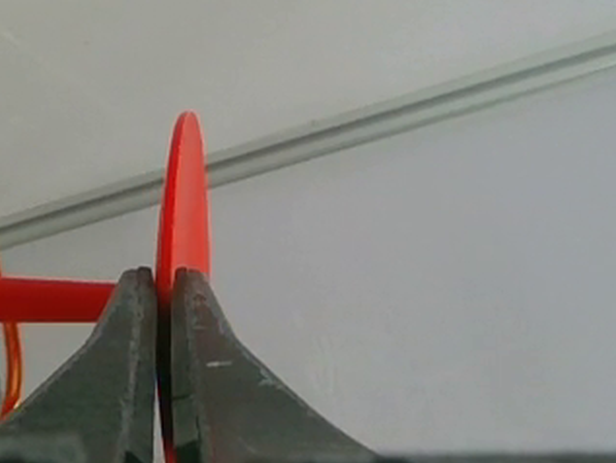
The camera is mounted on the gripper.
estimated depth of the spot at (346, 390) = 82.4 cm
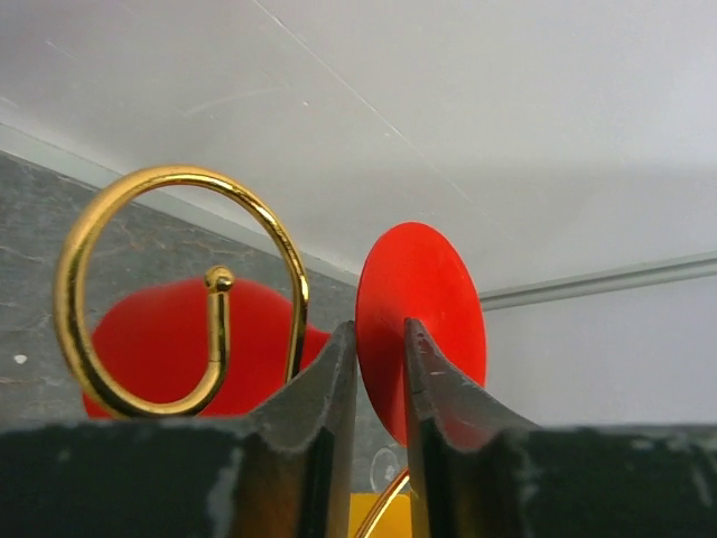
estimated depth of the spot at (419, 174) = 47.9 cm
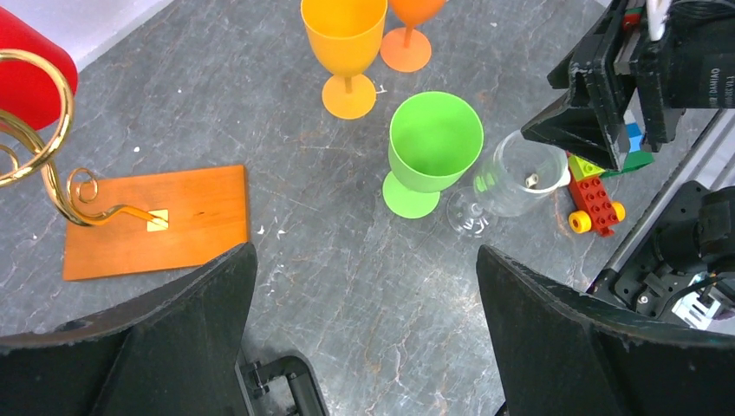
estimated depth of the spot at (548, 51) = 55.0 cm
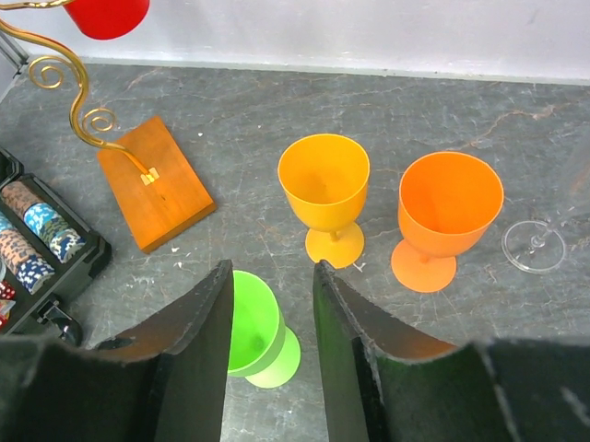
estimated depth of the spot at (173, 258) = 54.1 cm
